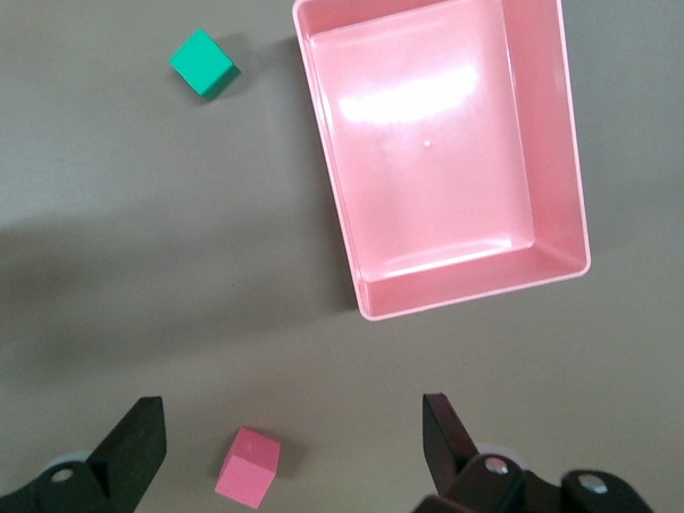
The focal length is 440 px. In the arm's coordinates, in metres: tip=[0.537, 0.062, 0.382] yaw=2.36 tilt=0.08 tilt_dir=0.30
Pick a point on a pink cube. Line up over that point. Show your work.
Pink cube: pixel (249, 468)
Where the gripper would land: (322, 232)
Gap right in the image ≈ -0.093 m
Gap up in the image ≈ -0.287 m
Image right, in the arm's axes = (cos(yaw), sin(yaw)) = (cos(2.36), sin(2.36)) = (-0.710, 0.704)
Image up, in the arm's axes = (-sin(yaw), cos(yaw)) = (-0.704, -0.710)
Move = gap right × image right + gap up × image up = -0.093 × (-0.710, 0.704) + (-0.287) × (-0.704, -0.710) = (0.268, 0.138) m
Goal = tip + move = (0.537, 0.062) + (0.268, 0.138) = (0.805, 0.200) m
Distance to move = √(0.268² + 0.138²) = 0.301 m
Lined up before moving (within 0.02 m)? 0.301 ≥ 0.02, so no
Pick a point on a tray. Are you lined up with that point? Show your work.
Tray: pixel (338, 193)
Where the gripper would land: (322, 232)
Gap right in the image ≈ 0.018 m
Gap up in the image ≈ 0.054 m
Image right, in the arm's axes = (cos(yaw), sin(yaw)) = (cos(2.36), sin(2.36)) = (-0.710, 0.704)
Image up, in the arm's axes = (-sin(yaw), cos(yaw)) = (-0.704, -0.710)
Move = gap right × image right + gap up × image up = 0.018 × (-0.710, 0.704) + 0.054 × (-0.704, -0.710) = (-0.051, -0.026) m
Goal = tip + move = (0.537, 0.062) + (-0.051, -0.026) = (0.486, 0.036) m
Distance to move = √((-0.051)² + (-0.026)²) = 0.057 m
Lined up (within 0.02 m)? 0.057 ≥ 0.02, so no
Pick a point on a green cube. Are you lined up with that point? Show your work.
Green cube: pixel (205, 64)
Where the gripper would land: (322, 232)
Gap right in the image ≈ -0.119 m
Gap up in the image ≈ 0.189 m
Image right, in the arm's axes = (cos(yaw), sin(yaw)) = (cos(2.36), sin(2.36)) = (-0.710, 0.704)
Image up, in the arm's axes = (-sin(yaw), cos(yaw)) = (-0.704, -0.710)
Move = gap right × image right + gap up × image up = -0.119 × (-0.710, 0.704) + 0.189 × (-0.704, -0.710) = (-0.049, -0.218) m
Goal = tip + move = (0.537, 0.062) + (-0.049, -0.218) = (0.488, -0.156) m
Distance to move = √((-0.049)² + (-0.218)²) = 0.223 m
Lined up (within 0.02 m)? 0.223 ≥ 0.02, so no
